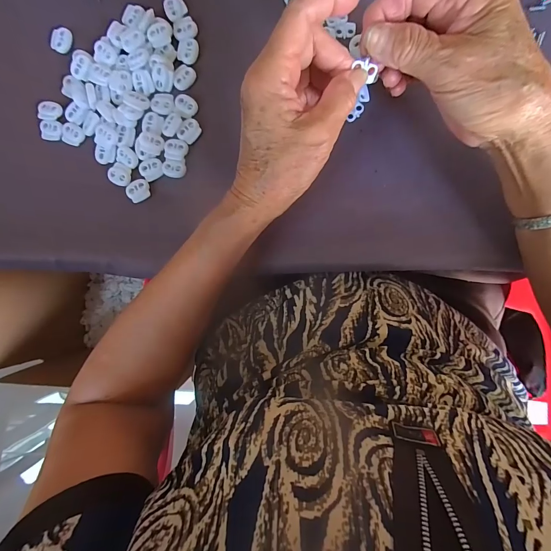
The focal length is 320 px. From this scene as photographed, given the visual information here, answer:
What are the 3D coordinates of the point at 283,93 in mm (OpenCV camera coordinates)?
(5, -108, 191)

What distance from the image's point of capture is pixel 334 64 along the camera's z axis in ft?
0.687

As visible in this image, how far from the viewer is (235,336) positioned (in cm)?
32.3

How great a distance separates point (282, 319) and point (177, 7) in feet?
0.993

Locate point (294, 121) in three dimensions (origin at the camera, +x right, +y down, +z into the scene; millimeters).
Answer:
(12, -95, 199)

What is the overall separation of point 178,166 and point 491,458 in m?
0.313

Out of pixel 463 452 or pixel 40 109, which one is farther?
pixel 40 109

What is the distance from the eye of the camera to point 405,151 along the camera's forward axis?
0.280m

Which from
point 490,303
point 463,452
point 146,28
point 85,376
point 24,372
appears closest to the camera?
point 463,452

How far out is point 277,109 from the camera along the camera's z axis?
193mm

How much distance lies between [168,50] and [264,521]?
0.365m

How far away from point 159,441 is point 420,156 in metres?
0.331

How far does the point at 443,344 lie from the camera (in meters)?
0.261

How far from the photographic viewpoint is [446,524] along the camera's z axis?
143 mm

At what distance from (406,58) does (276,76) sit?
0.081 metres

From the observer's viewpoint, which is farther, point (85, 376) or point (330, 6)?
point (85, 376)

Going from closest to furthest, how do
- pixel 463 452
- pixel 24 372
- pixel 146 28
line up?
pixel 463 452
pixel 146 28
pixel 24 372

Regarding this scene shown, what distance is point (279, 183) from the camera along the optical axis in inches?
8.18

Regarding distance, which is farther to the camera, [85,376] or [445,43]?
[85,376]

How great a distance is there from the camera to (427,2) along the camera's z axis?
0.616 feet

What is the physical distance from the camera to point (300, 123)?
199mm

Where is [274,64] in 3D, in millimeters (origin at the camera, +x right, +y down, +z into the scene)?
(-1, -121, 184)

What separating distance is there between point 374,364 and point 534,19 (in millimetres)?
321
